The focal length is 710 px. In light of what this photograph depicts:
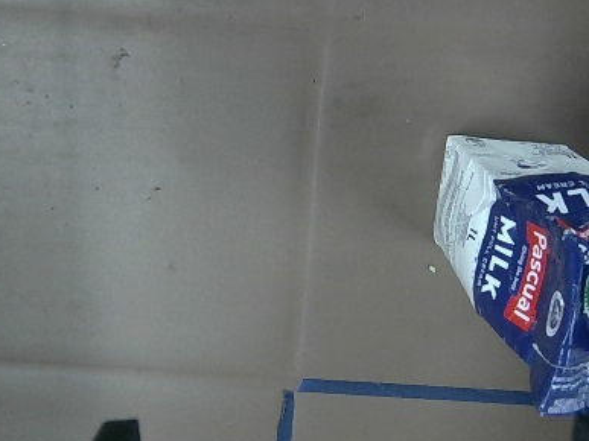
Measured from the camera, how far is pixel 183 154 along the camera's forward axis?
0.429 meters

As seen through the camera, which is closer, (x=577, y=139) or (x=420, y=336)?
(x=577, y=139)

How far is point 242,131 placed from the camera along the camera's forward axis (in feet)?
1.394

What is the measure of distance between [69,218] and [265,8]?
177 mm

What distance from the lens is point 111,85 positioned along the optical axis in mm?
417

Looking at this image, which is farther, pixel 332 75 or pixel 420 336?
pixel 420 336

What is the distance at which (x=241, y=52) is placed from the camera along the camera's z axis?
41.1cm

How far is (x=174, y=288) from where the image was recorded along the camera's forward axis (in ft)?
1.492

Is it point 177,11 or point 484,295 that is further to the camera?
point 177,11

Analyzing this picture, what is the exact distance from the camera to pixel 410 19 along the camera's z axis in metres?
0.405

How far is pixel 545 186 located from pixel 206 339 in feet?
0.806

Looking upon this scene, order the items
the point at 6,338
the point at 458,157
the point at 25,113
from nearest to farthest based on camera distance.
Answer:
the point at 458,157
the point at 25,113
the point at 6,338

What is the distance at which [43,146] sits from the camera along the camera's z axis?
42.7 centimetres

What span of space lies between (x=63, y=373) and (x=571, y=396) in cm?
33.0

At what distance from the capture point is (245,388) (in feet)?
1.563

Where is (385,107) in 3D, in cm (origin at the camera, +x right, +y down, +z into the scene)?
(5.5, -6.8, 42.1)

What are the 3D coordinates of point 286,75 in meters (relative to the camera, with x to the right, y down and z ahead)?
(-0.005, -0.086, 0.415)

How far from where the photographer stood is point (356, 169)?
1.418 feet

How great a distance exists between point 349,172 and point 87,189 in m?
0.161

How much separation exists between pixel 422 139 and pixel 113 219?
19.7cm

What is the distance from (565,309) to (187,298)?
259mm

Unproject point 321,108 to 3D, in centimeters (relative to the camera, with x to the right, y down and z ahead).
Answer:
(1.6, -6.7, 42.1)

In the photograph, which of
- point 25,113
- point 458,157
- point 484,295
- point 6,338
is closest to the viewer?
point 484,295
